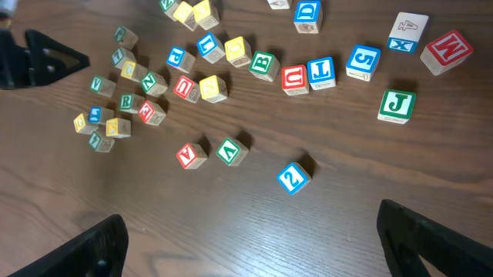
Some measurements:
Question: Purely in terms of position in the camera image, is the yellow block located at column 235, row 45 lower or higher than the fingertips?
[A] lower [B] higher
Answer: [B] higher

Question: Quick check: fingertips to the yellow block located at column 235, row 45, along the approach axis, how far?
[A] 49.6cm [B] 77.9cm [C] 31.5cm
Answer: [C] 31.5cm

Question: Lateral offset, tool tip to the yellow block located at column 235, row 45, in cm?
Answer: Left: 1.5cm.

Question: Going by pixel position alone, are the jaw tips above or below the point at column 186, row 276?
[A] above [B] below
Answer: [A] above

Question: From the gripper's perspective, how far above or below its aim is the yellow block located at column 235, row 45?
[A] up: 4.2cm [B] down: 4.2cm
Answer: [A] up: 4.2cm

